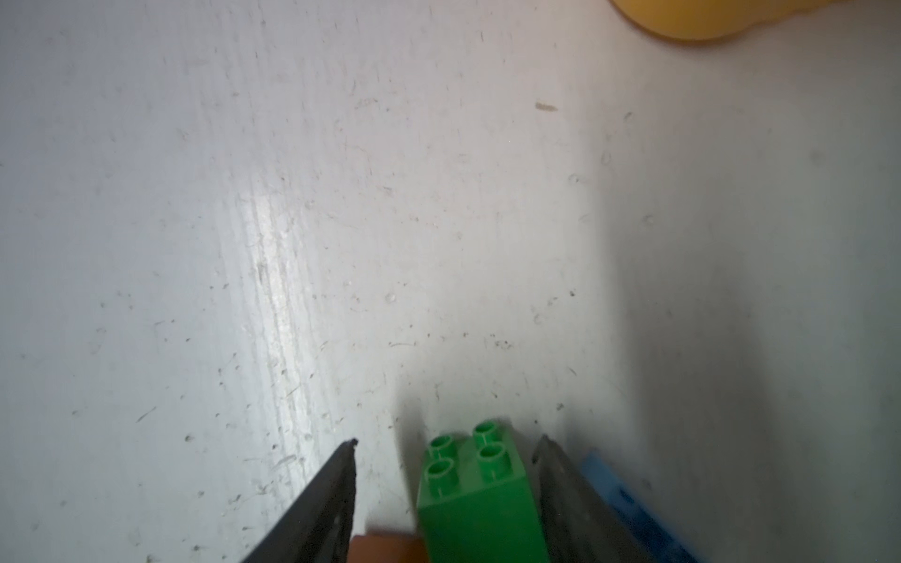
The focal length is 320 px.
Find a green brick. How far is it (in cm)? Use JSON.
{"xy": [480, 524], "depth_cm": 8.7}
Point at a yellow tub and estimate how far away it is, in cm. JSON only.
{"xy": [686, 20], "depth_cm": 10.8}
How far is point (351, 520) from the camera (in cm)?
9.0
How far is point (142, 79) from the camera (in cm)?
12.2
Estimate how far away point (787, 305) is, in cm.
12.0
